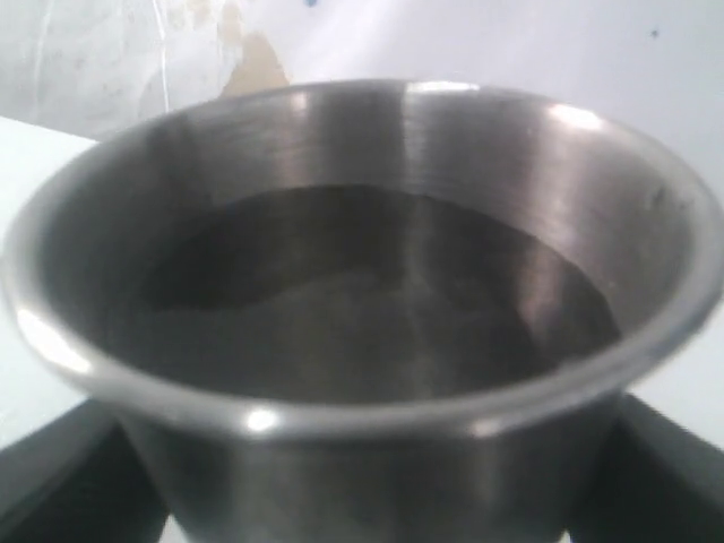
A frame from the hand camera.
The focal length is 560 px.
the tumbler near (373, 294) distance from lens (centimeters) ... 14.1
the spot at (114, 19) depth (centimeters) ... 51.3
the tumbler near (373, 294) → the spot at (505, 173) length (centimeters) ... 4.4
